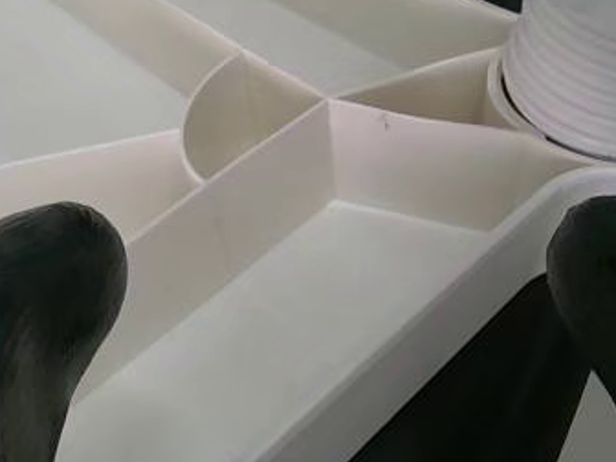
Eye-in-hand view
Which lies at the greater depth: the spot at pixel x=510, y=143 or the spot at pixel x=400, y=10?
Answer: spot at pixel x=400, y=10
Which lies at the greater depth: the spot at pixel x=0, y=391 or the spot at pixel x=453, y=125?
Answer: spot at pixel x=453, y=125
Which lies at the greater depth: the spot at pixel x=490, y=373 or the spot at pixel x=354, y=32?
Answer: spot at pixel x=354, y=32
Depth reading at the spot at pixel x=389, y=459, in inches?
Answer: 6.4
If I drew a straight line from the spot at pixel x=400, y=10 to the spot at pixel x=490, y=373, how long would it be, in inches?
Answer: 4.4
